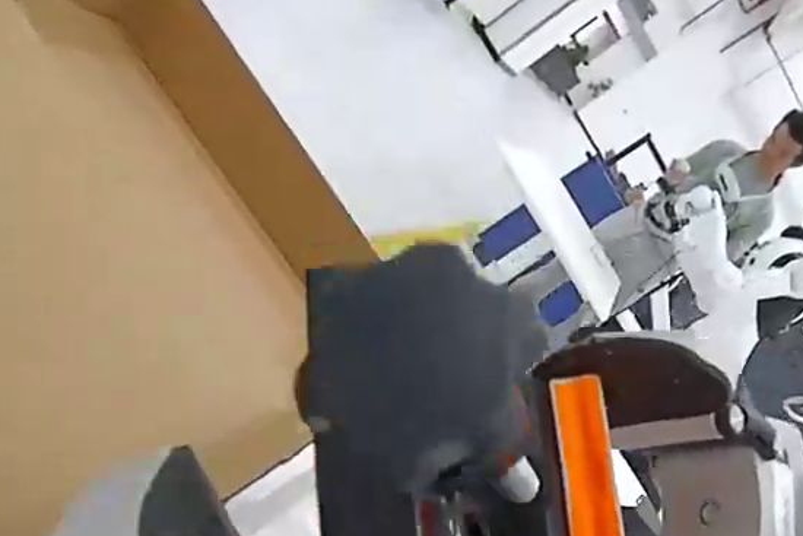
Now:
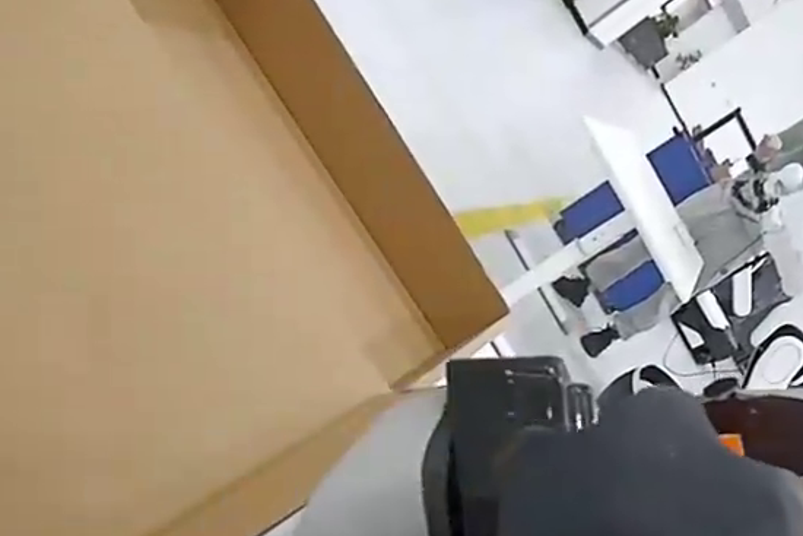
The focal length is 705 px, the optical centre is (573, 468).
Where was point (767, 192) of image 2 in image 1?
[678, 213]
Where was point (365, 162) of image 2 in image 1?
[276, 183]
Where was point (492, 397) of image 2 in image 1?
moved
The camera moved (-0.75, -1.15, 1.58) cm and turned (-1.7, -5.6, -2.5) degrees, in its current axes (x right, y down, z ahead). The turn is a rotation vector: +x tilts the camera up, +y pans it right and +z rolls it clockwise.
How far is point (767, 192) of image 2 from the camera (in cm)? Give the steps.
Same point in image 1: (678, 213)
Lens distortion: small
With the camera's turn undone = (678, 213) rotated by (1.7, 5.6, 2.5) degrees = (763, 190)
Parallax in x = 763 - 767 = -4 px, too small to triangulate
Depth: about 248.4 cm
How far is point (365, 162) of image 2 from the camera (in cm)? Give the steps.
Same point in image 1: (276, 183)
Lens distortion: small
With the camera's turn undone = (276, 183) rotated by (1.7, 5.6, 2.5) degrees = (364, 158)
Parallax in y = 158 - 162 = -4 px, too small to triangulate
Depth: about 52.3 cm
